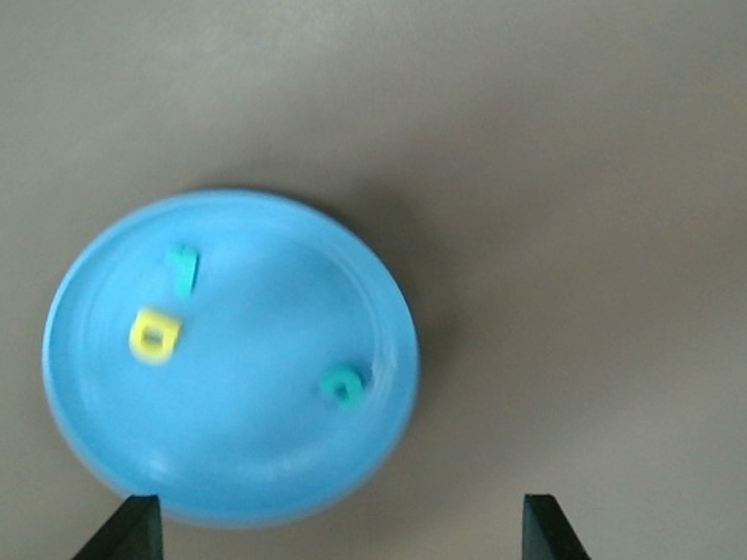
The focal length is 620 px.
Verify: TCP axis passes within 1 inch of the blue plate located at (x=231, y=358).
Answer:
Nope.
Determine if the end effector, advanced 6 inches along its pointing direction, would still be short of the blue plate located at (x=231, y=358).
Answer:
Yep.
